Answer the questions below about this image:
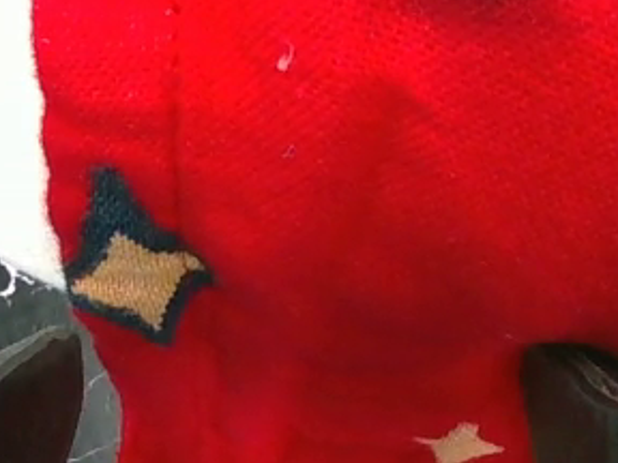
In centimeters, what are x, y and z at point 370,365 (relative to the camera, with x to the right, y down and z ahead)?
(1.1, 2.3, 14.5)

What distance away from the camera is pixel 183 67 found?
0.12 meters

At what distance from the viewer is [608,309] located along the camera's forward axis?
0.12m

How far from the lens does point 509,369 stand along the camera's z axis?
14.4 centimetres

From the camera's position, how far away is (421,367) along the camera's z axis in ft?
0.47

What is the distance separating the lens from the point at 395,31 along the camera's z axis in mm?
110

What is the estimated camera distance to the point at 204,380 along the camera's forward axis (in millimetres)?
156

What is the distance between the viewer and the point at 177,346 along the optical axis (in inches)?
5.86

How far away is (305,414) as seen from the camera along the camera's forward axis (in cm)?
15.5

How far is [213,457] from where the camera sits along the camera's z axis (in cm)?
16.7
